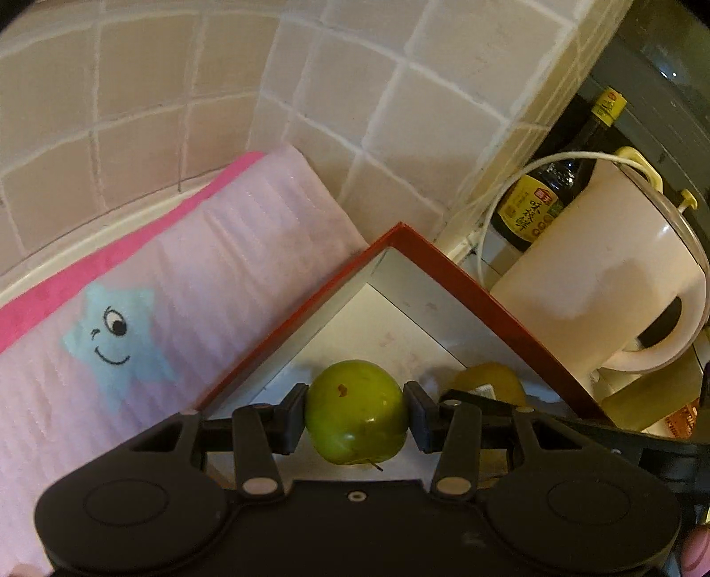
Any idea how wide the green apple located at (x=356, y=411) is? Answer: 4.1 cm
The blue star located at (x=112, y=339) and the white kettle located at (x=620, y=253): which one is nearer to the camera? Answer: The blue star
I'd like the distance from the camera to the green apple located at (x=356, y=411). Answer: 12.3 cm
